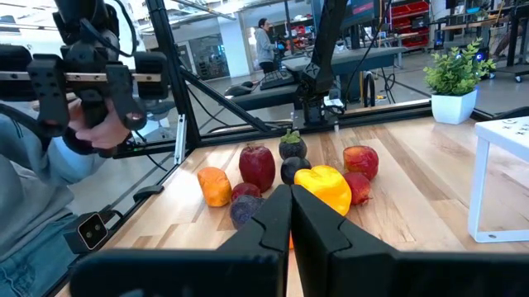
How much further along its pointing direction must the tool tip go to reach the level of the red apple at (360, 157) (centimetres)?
31.0
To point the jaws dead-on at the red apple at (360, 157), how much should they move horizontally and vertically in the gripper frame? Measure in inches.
right by 5.6, down by 4.2
